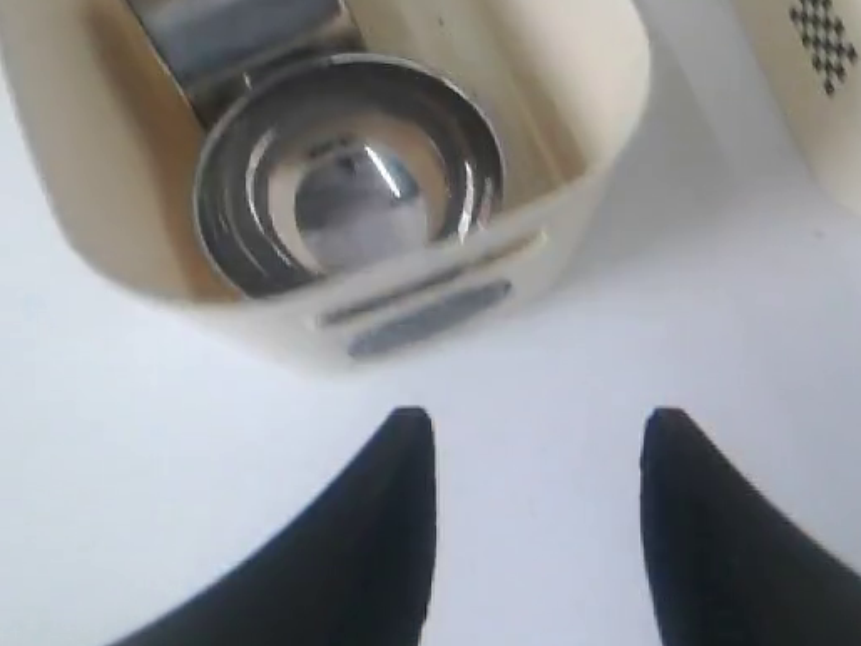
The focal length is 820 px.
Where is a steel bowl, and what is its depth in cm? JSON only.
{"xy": [355, 163], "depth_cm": 36.5}
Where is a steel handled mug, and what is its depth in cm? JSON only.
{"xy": [251, 9], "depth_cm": 33.9}
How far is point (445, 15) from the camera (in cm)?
41.9
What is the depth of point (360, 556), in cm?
7.8
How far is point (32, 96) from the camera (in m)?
0.248
